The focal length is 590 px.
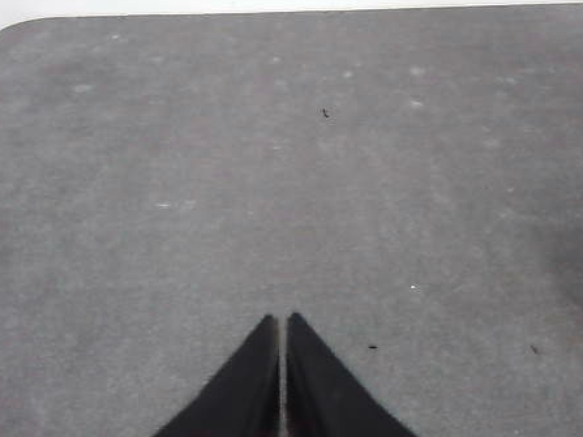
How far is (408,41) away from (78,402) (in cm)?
48.9

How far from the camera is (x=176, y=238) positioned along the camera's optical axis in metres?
0.34

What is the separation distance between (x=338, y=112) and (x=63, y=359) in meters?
0.29

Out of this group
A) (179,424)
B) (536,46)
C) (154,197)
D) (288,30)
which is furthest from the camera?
(288,30)

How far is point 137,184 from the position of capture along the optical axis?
38.7 cm

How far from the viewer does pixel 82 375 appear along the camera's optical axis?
0.26 meters

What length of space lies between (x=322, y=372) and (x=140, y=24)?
25.33 inches

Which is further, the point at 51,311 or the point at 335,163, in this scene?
the point at 335,163

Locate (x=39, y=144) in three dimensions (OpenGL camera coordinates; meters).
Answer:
(-0.185, 0.055, -0.433)

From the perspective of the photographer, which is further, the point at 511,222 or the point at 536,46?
the point at 536,46

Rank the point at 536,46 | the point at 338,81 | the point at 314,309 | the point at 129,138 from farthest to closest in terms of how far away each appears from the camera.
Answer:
the point at 536,46, the point at 338,81, the point at 129,138, the point at 314,309

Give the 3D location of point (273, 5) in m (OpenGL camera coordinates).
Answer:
(-0.021, 0.249, -0.682)

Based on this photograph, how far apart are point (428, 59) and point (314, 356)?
512 millimetres

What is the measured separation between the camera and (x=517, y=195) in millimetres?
374

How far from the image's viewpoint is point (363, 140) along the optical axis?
0.43m

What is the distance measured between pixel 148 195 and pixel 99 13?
398 mm

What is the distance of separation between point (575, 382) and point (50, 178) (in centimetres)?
32.7

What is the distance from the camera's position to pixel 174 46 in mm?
602

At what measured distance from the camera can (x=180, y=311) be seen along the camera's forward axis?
0.963 feet

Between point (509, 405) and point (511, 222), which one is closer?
point (509, 405)

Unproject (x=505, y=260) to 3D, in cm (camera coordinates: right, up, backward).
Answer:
(11.5, -2.2, -32.3)

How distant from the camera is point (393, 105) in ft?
1.59

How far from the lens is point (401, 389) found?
0.26 m
